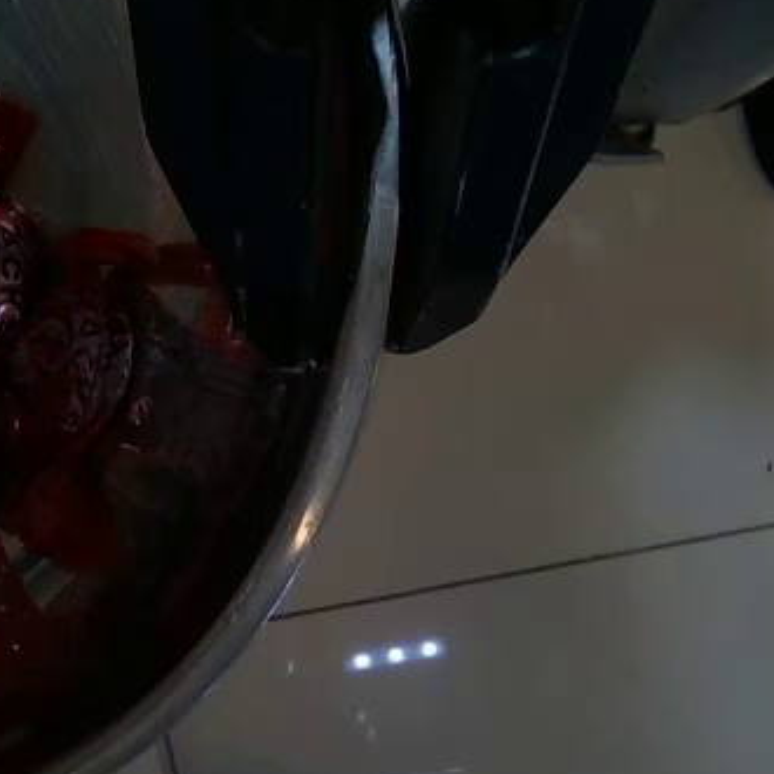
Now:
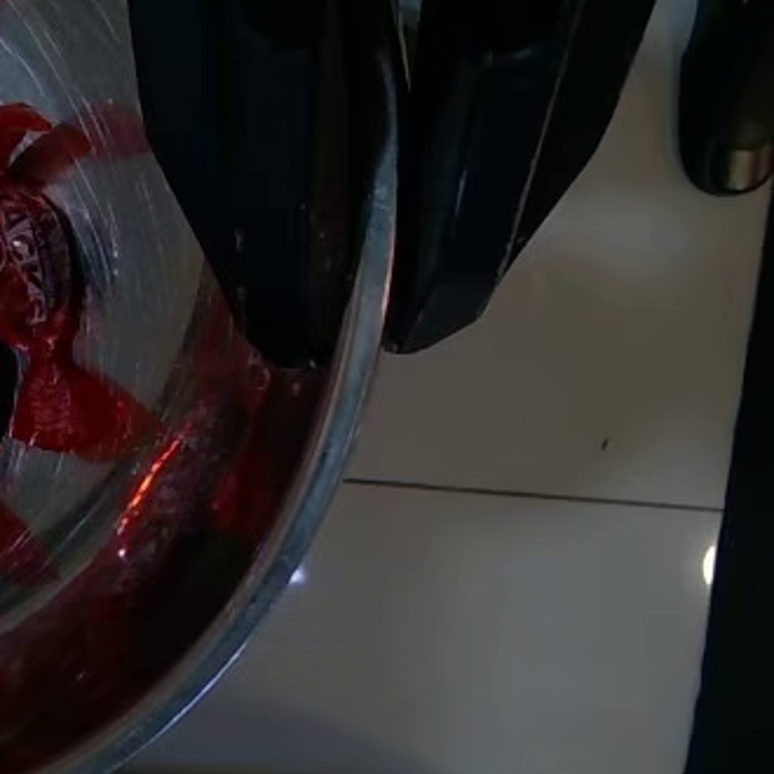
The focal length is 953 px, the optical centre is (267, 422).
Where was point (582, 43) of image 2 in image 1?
on the gripper
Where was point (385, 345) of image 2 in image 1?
on the gripper
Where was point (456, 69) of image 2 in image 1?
on the gripper
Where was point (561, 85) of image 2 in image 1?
on the gripper
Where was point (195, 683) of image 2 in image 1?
on the gripper
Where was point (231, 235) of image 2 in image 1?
on the gripper
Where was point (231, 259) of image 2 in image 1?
on the gripper
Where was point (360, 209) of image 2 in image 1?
on the gripper
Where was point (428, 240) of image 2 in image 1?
on the gripper
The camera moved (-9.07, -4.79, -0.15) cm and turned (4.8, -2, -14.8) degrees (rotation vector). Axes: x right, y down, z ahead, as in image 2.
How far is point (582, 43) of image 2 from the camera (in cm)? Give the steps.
Match in image 1: it moves with the camera, so can't triangulate
Depth ≈ 6.7 cm
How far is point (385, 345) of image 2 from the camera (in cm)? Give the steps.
Match in image 1: it moves with the camera, so can't triangulate
Depth ≈ 9.2 cm
